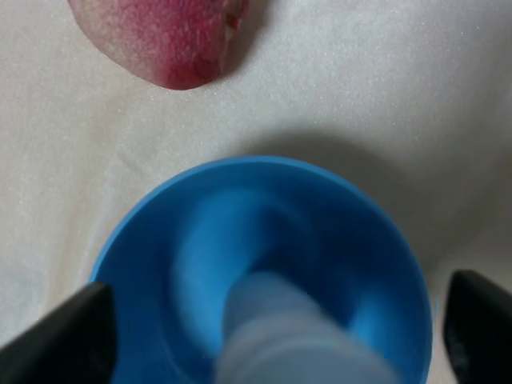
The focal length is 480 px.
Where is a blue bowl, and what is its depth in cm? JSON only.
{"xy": [232, 218], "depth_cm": 20.2}
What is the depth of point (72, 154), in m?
0.209
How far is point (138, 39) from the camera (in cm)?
16.1
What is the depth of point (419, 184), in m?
0.208
